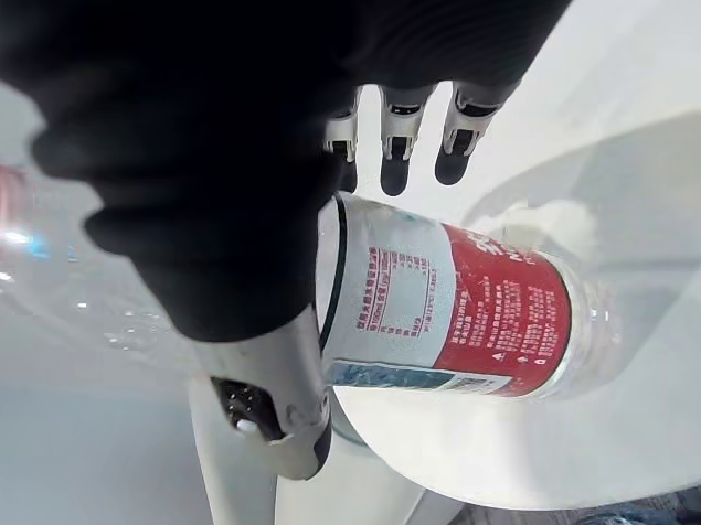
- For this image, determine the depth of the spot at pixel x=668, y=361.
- 5.0 in
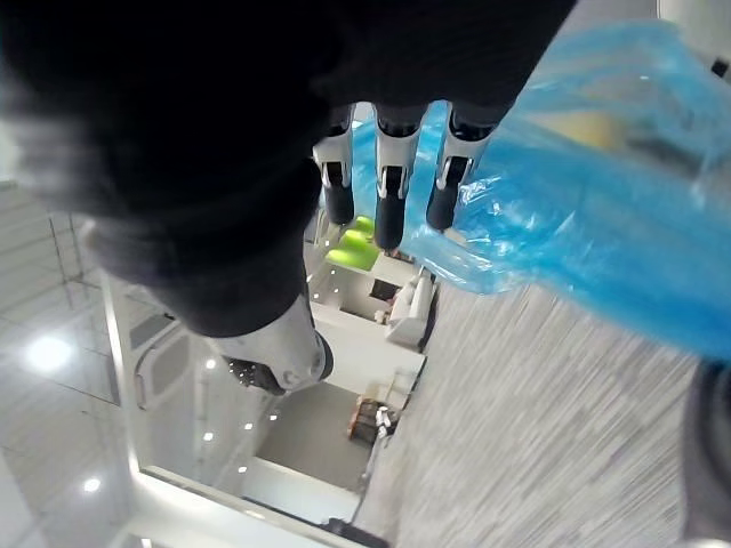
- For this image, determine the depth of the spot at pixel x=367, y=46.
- 2.4 in
